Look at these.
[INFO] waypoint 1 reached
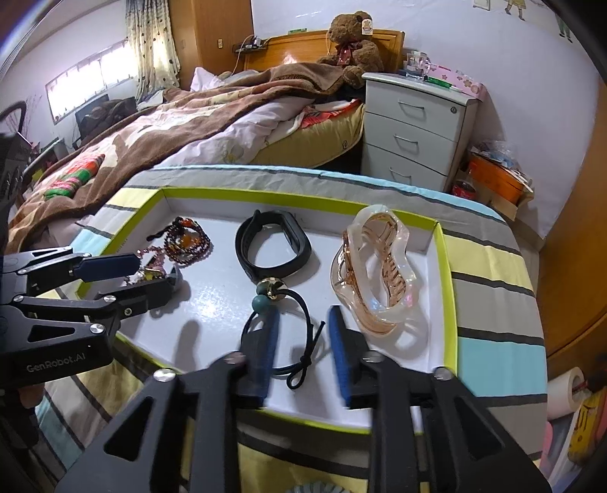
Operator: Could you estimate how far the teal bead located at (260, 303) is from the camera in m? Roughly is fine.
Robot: 0.15 m, roughly.
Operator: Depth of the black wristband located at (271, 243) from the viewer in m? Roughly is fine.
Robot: Its depth is about 0.20 m.
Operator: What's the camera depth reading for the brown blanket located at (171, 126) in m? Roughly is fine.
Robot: Somewhere near 0.73 m.
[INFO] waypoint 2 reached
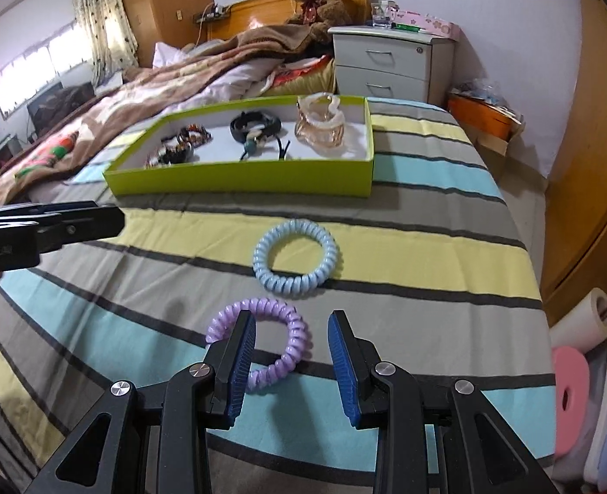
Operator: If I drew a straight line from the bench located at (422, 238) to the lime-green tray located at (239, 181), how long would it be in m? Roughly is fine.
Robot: Around 0.15 m, point to point.
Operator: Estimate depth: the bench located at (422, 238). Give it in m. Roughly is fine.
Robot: Around 0.17 m.
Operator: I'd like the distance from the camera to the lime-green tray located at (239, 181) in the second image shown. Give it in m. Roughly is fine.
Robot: Estimated at 0.21 m.
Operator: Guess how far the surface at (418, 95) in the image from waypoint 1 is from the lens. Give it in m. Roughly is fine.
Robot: Roughly 0.58 m from the viewpoint.
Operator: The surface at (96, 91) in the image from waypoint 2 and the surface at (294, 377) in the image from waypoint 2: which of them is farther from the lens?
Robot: The surface at (96, 91) in the image from waypoint 2 is the more distant one.
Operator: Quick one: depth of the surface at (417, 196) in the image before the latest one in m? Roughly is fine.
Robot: About 0.23 m from the camera.
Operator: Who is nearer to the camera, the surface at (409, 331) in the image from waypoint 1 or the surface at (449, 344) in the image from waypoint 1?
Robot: The surface at (449, 344) in the image from waypoint 1 is nearer.
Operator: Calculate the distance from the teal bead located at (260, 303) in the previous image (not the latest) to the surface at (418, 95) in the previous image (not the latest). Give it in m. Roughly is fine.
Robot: 0.83 m
